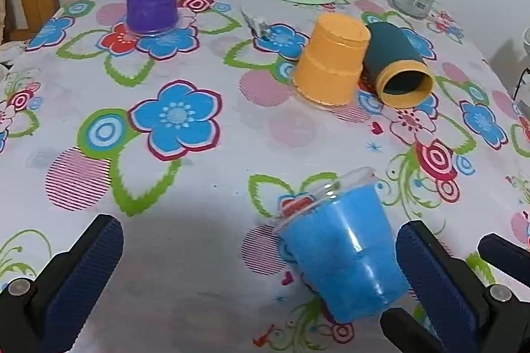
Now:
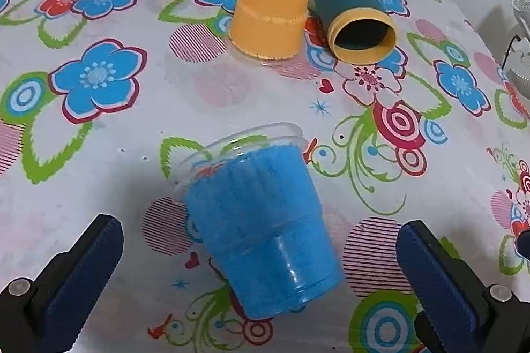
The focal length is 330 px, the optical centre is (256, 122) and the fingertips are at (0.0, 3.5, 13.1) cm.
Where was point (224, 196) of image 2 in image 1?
[320, 230]
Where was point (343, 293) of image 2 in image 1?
[405, 298]
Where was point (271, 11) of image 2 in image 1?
[337, 65]
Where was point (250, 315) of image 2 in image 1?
[338, 320]
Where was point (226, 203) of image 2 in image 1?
[322, 235]
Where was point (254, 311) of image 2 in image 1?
[343, 317]
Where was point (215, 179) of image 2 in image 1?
[313, 217]
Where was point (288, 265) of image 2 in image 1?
[372, 281]
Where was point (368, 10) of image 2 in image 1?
[411, 62]
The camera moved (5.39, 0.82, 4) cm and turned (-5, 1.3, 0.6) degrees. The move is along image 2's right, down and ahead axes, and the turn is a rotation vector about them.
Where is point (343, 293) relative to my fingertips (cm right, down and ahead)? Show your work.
Match in image 1: (405, 298)
Lens distortion: too large to triangulate
Depth by eye ~ 17.5 cm
Right of the camera ~ 5.2 cm
Down from the camera ~ 10.3 cm
Offset = (right, down, depth) - fingertips = (5.2, 10.3, 17.5) - (0.0, 3.5, 13.1) = (5.2, 6.8, 4.4) cm
Is that point where the fingertips would close? no
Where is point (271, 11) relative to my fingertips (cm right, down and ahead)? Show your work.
Match in image 1: (337, 65)
Lens distortion: small
Corrected for the turn = (337, 65) rotated by (5, -1.3, -0.6) degrees = (330, 34)
Shift in x = 330 - 271 = 59 px
Pixels from centre = 330 - 256 = 74 px
Depth = (focal length * move right - pixels from centre * move ahead) / shift = (330 * 5.39 - 74 * 4) / 59 = (1778.7 - 296) / 59 = 1482.7 / 59 = 25.1 cm
Right of the camera ~ 1.2 cm
Down from the camera ~ -8.8 cm
Offset = (right, down, depth) - fingertips = (1.2, -8.8, 25.1) - (0.0, 3.5, 13.1) = (1.2, -12.3, 12.0) cm
Is that point where the fingertips would close? no
